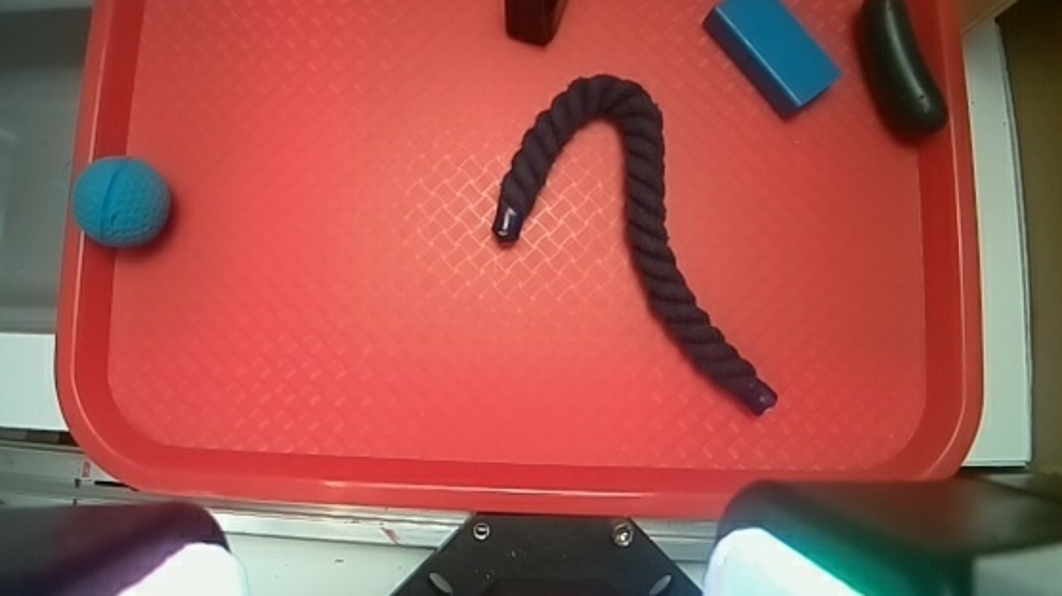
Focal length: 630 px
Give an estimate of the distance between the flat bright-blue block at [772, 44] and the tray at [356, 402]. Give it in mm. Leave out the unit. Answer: 251
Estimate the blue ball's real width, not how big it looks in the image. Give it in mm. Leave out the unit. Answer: 41
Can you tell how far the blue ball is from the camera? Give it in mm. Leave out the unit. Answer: 269
